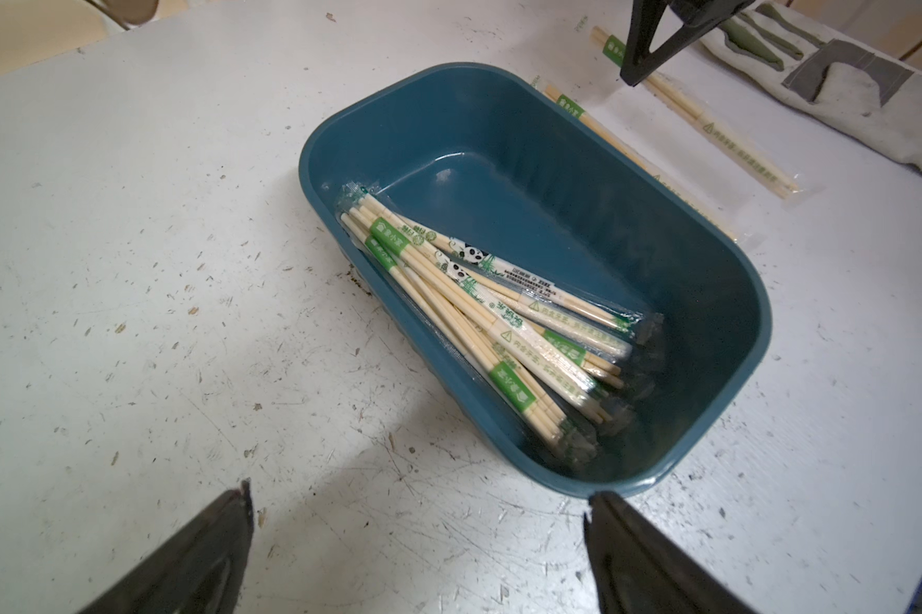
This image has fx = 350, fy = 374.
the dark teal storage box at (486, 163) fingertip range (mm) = 266
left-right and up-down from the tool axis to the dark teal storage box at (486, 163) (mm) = right: 55, up: 57
